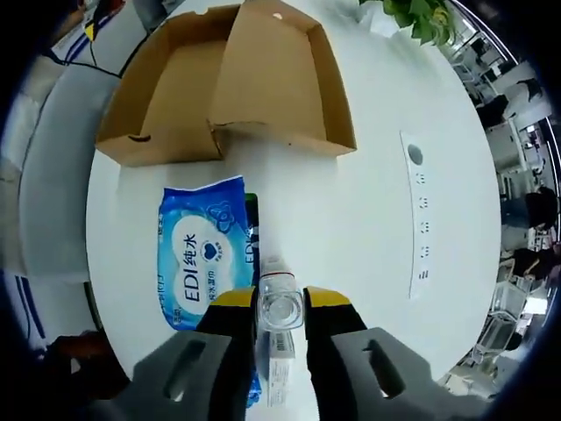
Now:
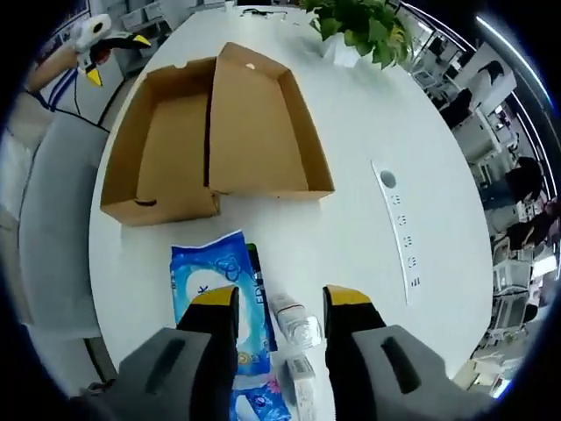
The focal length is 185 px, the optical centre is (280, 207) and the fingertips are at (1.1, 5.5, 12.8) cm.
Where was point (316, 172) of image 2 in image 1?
[337, 123]
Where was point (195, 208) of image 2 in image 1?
[193, 147]
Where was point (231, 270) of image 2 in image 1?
[224, 220]
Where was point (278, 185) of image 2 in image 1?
[291, 127]
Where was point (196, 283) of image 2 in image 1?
[184, 231]
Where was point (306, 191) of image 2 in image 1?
[324, 141]
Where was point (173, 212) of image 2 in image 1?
[171, 151]
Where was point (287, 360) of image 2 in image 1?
[270, 332]
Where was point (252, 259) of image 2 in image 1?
[250, 211]
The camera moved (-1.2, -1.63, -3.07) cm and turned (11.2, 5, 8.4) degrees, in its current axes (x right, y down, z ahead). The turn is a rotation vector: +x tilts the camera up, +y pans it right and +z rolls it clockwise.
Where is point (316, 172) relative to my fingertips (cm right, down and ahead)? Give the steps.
Match in image 1: (337, 123)
Lens distortion: too large to triangulate
Depth ≈ 26.7 cm
Right of the camera = (x - centre x) × depth / focal length = (316 - 280) × 26.7 / 185 = 5.2 cm
Down from the camera = (y - centre y) × depth / focal length = (172 - 207) × 26.7 / 185 = -5.1 cm
Offset = (right, down, depth) - fingertips = (5.2, -5.1, 26.7) - (1.1, 5.5, 12.8) = (4.1, -10.6, 13.9) cm
If I closed now, would that point be between the fingertips? no
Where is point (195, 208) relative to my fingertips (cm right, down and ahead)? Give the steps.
Match in image 1: (193, 147)
Lens distortion: too large to triangulate
Depth ≈ 20.3 cm
Right of the camera ≈ -10.2 cm
Down from the camera ≈ 0.1 cm
Offset = (right, down, depth) - fingertips = (-10.2, 0.1, 20.3) - (1.1, 5.5, 12.8) = (-11.3, -5.4, 7.5) cm
If I closed now, would that point be between the fingertips? no
